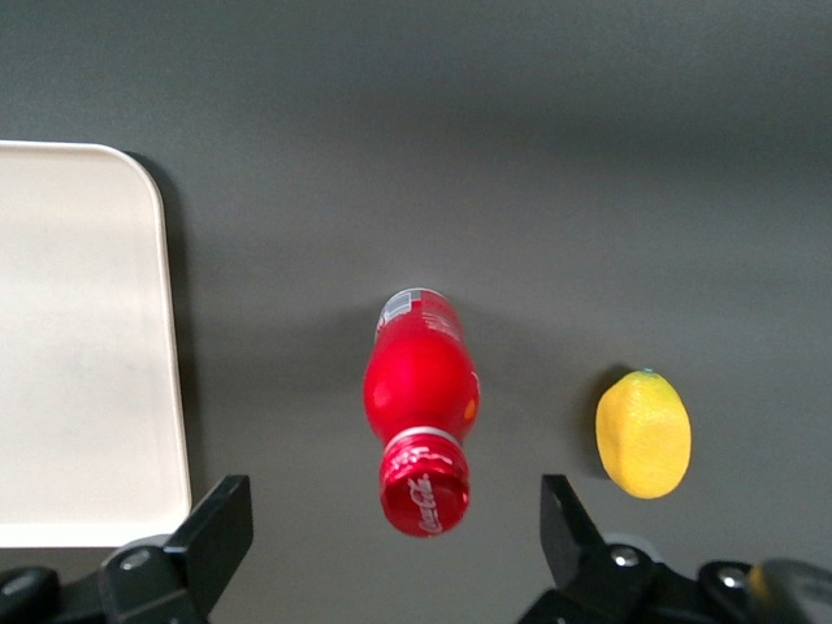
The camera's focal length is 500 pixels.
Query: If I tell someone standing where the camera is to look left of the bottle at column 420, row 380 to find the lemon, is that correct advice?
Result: no
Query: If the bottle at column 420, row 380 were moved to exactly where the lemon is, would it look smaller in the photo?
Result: yes
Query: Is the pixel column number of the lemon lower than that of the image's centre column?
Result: no
